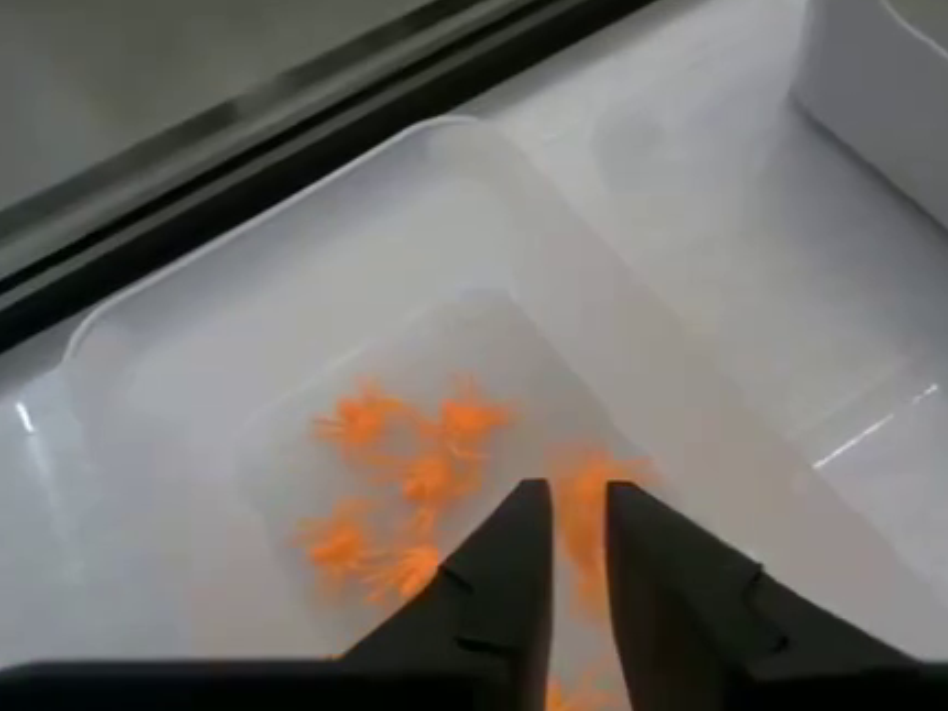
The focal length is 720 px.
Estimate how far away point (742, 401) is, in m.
0.224
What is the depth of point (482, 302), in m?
0.247
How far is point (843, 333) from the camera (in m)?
0.230
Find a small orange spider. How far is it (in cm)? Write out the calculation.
Location: (335, 536)
Edges: (330, 515), (361, 573)
Span in pixels = √((361 - 330)² + (573 - 515)²) = 66 px
True span ≈ 2.0 cm
Depth = focal length × true span / span in pixels = 720 × 2.0 / 66 = 21.8 cm
